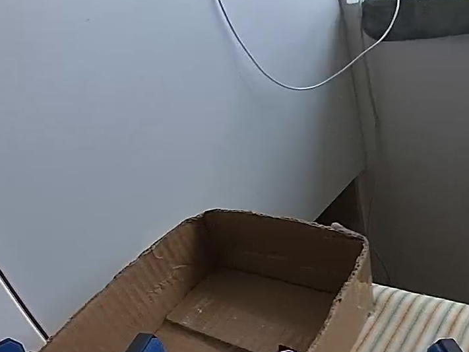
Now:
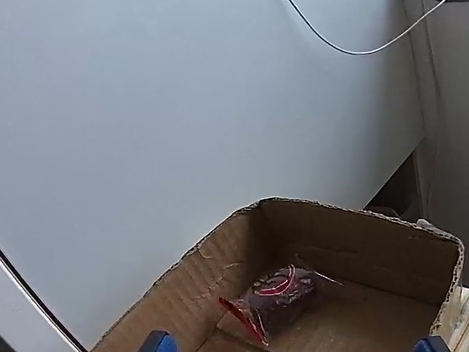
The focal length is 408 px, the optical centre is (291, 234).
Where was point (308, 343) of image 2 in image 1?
[243, 329]
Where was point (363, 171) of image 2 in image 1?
[303, 195]
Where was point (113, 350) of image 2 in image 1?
[80, 331]
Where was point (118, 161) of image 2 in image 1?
[87, 175]
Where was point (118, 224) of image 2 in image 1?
[84, 230]
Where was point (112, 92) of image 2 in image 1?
[85, 116]
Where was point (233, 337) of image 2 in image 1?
[180, 326]
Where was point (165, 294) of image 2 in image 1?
[123, 286]
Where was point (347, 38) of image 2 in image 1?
[291, 75]
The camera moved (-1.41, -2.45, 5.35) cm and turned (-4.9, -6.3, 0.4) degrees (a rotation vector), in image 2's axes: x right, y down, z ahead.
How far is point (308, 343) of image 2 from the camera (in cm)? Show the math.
Same point in image 1: (243, 329)
Lens distortion: small
Without the rotation = (243, 329) rotated by (4.9, 6.3, -0.4) degrees = (289, 292)
Parallax in y = 292 - 343 = -51 px
Pixels from centre = 292 - 234 = 58 px
Depth = (focal length × move down - pixels from centre × move ahead) / parallax = (408 × (-2.45) - 58 × 5.35) / (-51) = (-999.6 - 310.3) / (-51) = -1309.9 / (-51) = 25.7 cm
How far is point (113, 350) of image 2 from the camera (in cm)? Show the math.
Same point in image 1: (80, 331)
Lens distortion: too large to triangulate
Depth by eye ≈ 23.4 cm
